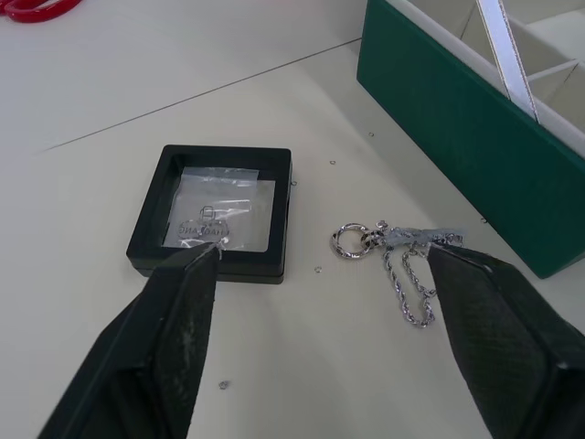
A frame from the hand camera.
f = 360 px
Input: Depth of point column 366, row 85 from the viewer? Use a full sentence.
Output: Point column 366, row 85 has a depth from the camera of 0.245 m.
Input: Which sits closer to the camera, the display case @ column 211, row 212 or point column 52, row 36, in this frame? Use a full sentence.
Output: Comparing the display case @ column 211, row 212 with point column 52, row 36, the nearer to the camera is the display case @ column 211, row 212.
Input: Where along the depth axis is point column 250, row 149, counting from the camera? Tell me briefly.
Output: Point column 250, row 149 sits 0.194 m from the camera.
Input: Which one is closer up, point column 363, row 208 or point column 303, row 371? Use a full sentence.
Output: Out of point column 363, row 208 and point column 303, row 371, closest to the camera is point column 303, row 371.
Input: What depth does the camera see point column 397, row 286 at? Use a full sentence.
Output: Relative to the camera, point column 397, row 286 sits at a depth of 0.169 m.
